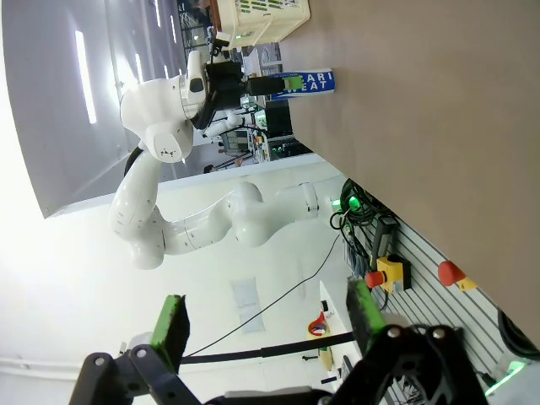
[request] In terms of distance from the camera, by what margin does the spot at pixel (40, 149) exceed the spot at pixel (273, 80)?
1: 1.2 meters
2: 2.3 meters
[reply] 1
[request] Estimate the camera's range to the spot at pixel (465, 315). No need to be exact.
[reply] 0.5 meters
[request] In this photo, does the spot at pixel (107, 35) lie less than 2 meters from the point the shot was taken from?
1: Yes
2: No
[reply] 2
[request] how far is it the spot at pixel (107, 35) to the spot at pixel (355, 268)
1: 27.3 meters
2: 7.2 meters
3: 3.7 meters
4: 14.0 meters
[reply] 3
